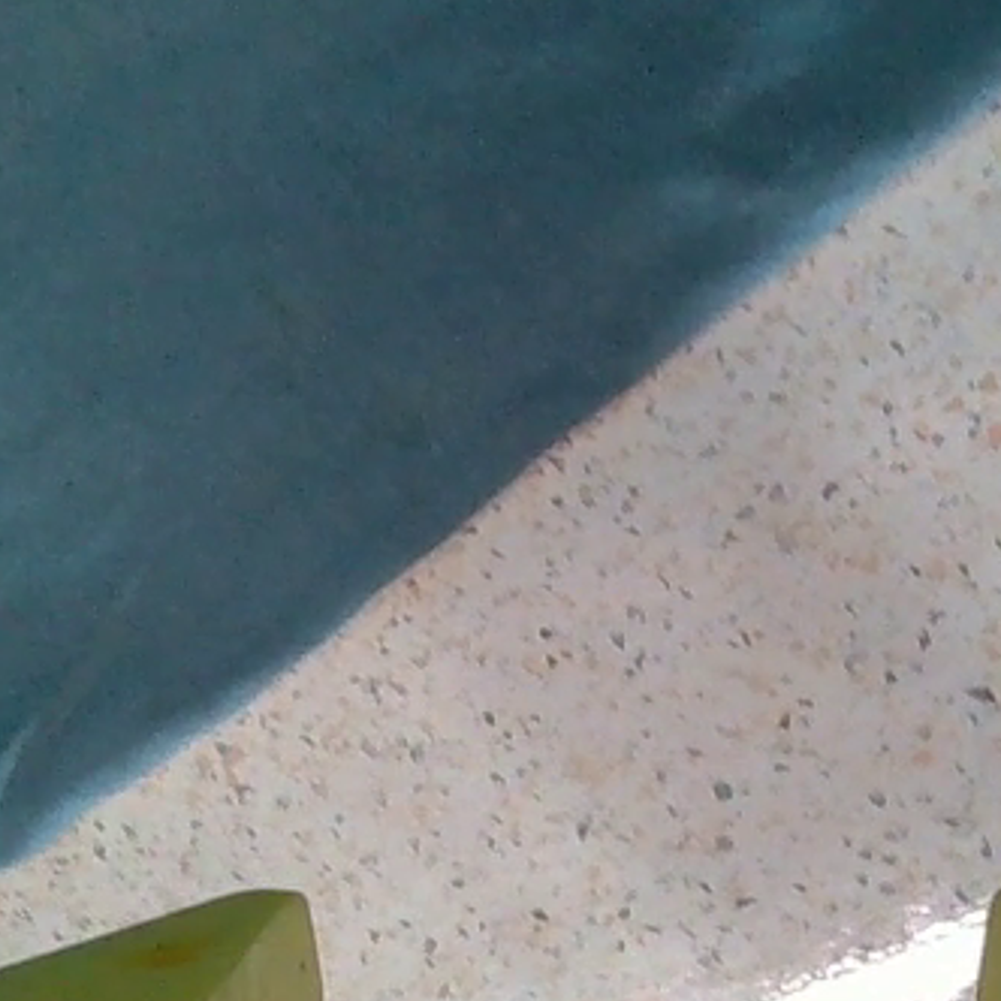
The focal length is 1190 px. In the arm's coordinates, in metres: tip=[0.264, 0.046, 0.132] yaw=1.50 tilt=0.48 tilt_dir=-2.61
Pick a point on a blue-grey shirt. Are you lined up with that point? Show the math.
Blue-grey shirt: pixel (206, 170)
Spot straight below the gripper: (835, 655)
Offset right in the picture ≈ -0.124 m
Offset up in the picture ≈ 0.092 m
Picture right, in the arm's axes = (cos(yaw), sin(yaw)) = (cos(1.50), sin(1.50)) = (0.071, 0.997)
Picture up, in the arm's axes = (-sin(yaw), cos(yaw)) = (-0.997, 0.071)
Move = offset right × picture right + offset up × picture up = -0.124 × (0.071, 0.997) + 0.092 × (-0.997, 0.071) = (-0.101, -0.117) m
New position = tip + move = (0.264, 0.046) + (-0.101, -0.117) = (0.163, -0.071) m
Length of the move = √((-0.101)² + (-0.117)²) = 0.155 m
Lined up (within 0.02 m)? 0.155 ≥ 0.02, so no
